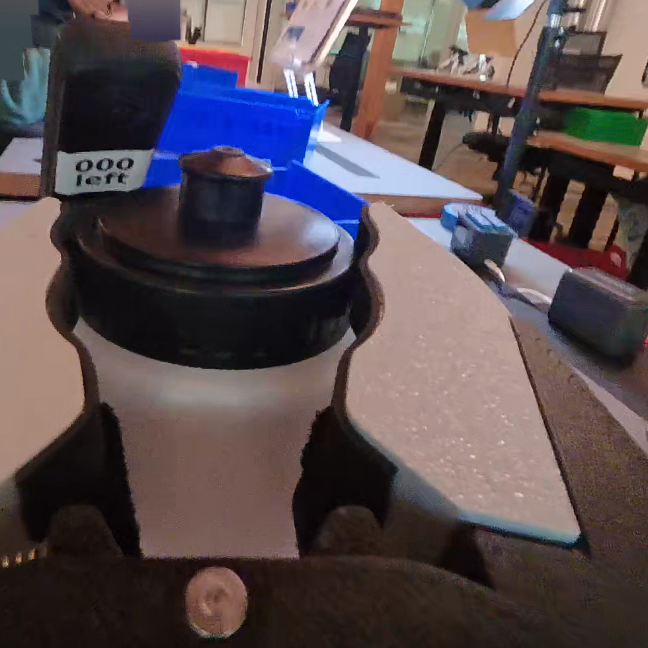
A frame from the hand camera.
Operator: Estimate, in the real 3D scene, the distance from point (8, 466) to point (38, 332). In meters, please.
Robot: 0.024 meters.
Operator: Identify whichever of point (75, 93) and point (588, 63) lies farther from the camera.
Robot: Point (588, 63).
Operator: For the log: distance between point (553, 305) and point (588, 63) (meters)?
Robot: 3.340 meters.
